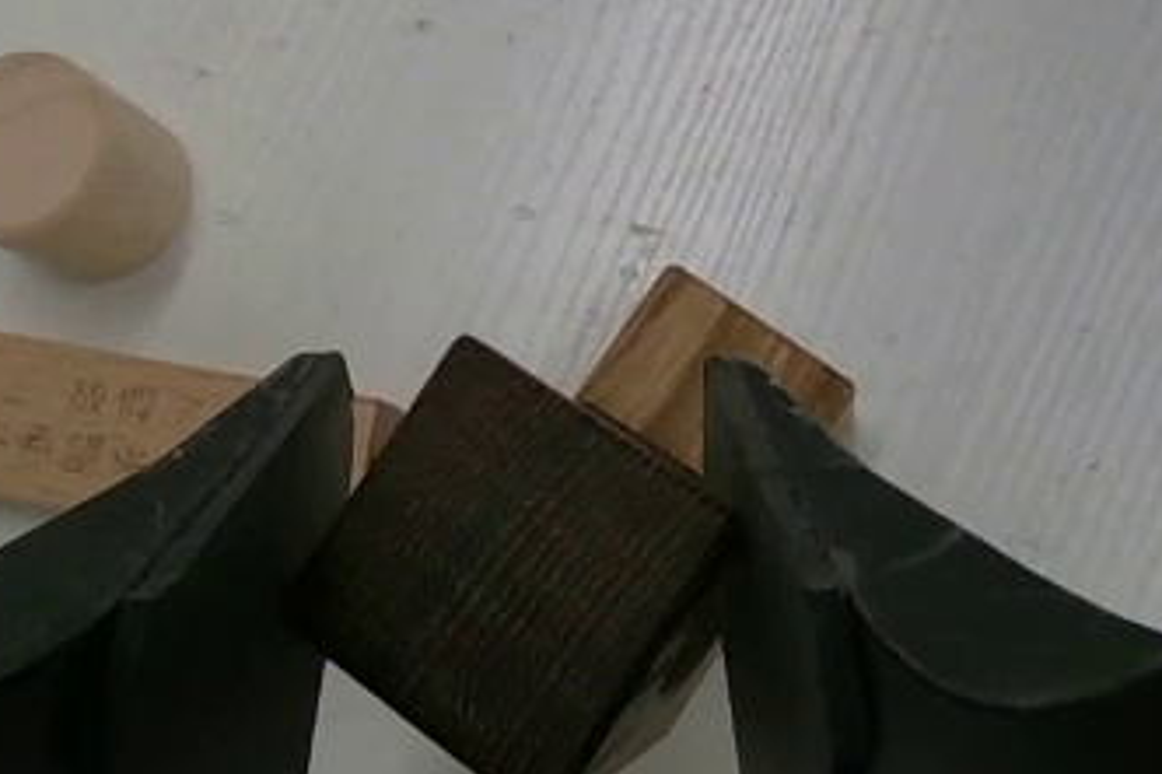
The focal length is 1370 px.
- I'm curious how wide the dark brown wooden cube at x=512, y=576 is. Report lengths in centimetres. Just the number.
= 2.9
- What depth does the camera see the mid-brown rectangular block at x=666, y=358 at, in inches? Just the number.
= 7.0
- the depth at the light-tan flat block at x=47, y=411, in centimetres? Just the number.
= 20.6
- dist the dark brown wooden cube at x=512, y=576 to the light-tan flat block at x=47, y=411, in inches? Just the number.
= 4.6
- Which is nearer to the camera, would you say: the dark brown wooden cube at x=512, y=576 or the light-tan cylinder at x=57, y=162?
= dark brown wooden cube
